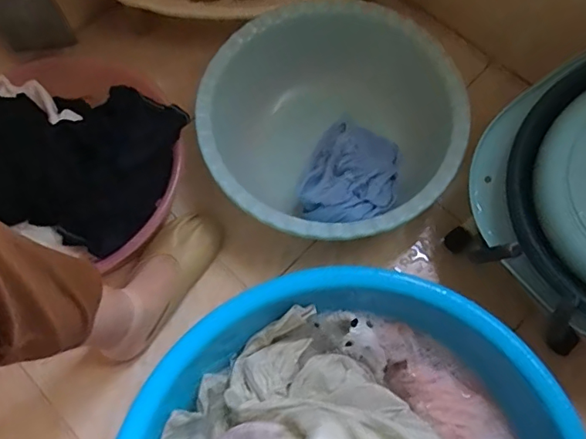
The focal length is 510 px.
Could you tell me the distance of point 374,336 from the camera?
0.64 m

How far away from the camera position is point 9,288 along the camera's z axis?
396 millimetres

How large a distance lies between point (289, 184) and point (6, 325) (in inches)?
18.56

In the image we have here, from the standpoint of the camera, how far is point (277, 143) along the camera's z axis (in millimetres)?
812

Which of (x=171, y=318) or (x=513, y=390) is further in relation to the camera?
(x=171, y=318)

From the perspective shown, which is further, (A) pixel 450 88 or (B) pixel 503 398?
(A) pixel 450 88

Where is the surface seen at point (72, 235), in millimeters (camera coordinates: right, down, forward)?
(-286, 21, 675)

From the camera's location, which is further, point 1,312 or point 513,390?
point 513,390

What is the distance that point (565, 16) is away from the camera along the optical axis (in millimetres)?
702

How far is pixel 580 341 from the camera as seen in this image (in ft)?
2.25

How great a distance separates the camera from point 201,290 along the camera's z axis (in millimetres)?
767

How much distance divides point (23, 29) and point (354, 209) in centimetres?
57.6

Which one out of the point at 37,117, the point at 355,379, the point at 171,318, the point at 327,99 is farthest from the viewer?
the point at 327,99

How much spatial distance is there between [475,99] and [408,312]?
1.369 feet

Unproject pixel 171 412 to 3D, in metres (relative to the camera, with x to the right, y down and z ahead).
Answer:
(-0.132, 0.210, 0.568)

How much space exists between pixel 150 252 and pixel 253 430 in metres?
0.34

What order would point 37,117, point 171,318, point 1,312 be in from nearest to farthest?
point 1,312 < point 37,117 < point 171,318

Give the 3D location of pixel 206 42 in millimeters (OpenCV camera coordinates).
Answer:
(-144, -297, 850)

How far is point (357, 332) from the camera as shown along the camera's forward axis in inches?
24.98

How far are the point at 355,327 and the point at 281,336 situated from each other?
0.305 ft

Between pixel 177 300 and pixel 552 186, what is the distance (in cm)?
52.2

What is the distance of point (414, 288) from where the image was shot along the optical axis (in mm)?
580

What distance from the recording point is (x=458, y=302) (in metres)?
0.57
